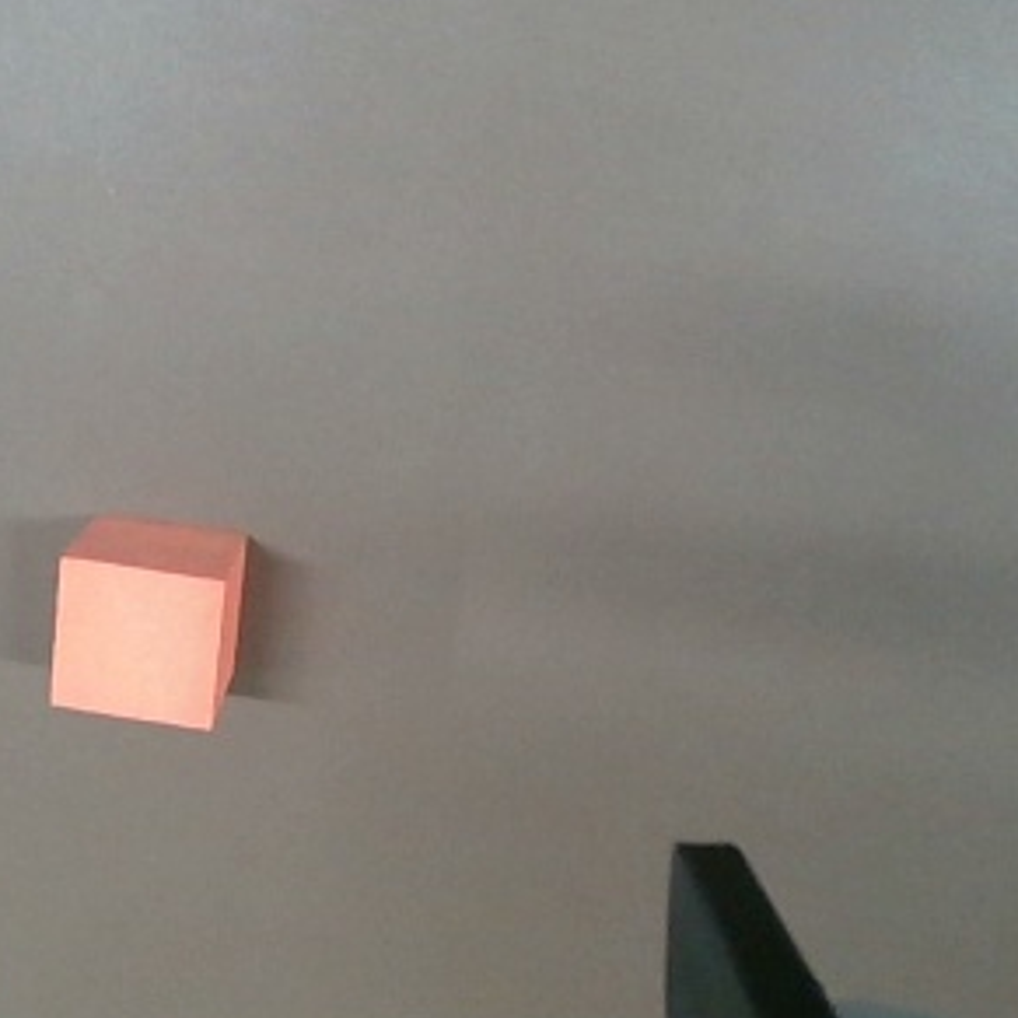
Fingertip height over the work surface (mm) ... 383
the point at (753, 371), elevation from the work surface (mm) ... 0
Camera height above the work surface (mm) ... 532
